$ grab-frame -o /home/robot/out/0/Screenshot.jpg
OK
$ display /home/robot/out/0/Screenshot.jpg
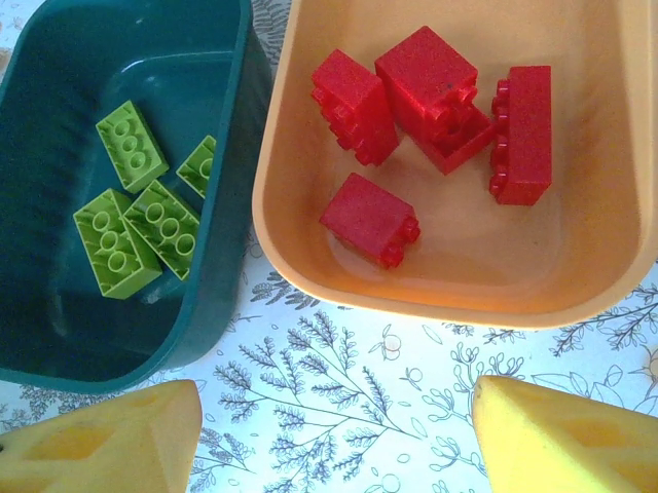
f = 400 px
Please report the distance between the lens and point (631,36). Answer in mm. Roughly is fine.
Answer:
It's 172 millimeters away.
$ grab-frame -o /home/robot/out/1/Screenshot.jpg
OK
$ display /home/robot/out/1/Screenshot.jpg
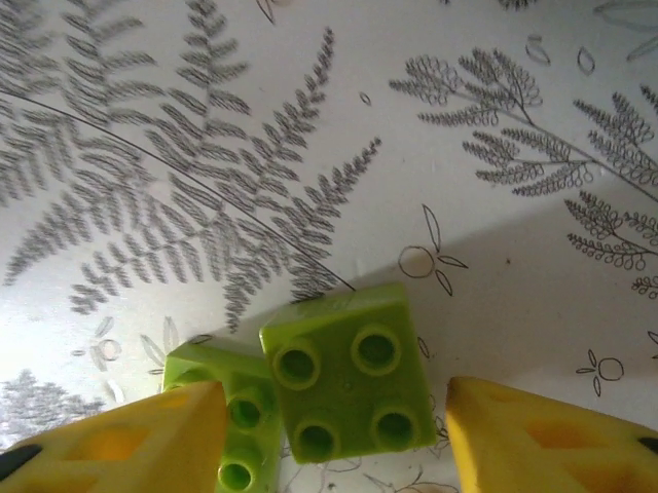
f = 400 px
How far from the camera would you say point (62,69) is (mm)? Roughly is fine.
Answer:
104 millimeters, roughly.
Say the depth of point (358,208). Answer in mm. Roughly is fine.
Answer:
Approximately 98 millimeters.
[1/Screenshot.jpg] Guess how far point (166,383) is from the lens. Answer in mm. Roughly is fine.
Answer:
105 millimeters from the camera.
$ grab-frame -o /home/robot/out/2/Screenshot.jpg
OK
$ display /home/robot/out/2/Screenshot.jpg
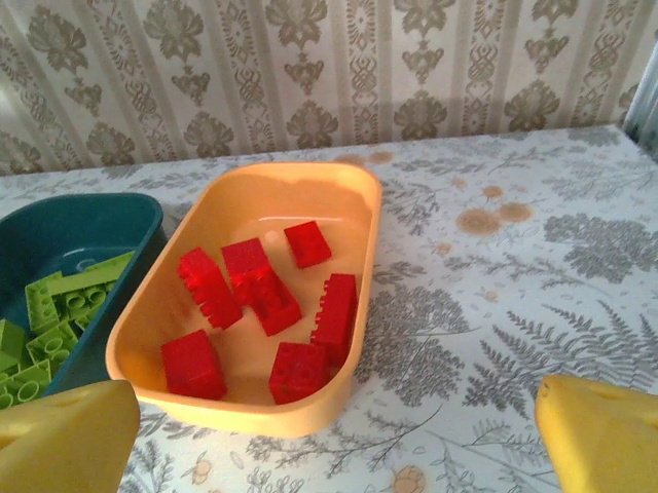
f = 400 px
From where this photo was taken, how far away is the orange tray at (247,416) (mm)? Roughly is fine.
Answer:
212 millimeters.
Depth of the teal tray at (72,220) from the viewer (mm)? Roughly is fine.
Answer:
Roughly 395 millimeters from the viewpoint.
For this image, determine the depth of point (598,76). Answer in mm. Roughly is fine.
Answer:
Point (598,76) sits about 484 millimeters away.
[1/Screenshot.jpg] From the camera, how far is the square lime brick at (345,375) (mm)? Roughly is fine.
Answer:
Its depth is about 84 millimeters.
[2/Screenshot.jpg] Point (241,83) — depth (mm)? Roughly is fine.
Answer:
Maybe 494 millimeters.
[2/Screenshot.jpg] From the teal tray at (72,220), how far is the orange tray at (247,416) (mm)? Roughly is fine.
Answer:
About 304 millimeters apart.
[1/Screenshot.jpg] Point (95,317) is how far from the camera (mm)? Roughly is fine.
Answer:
Roughly 111 millimeters.
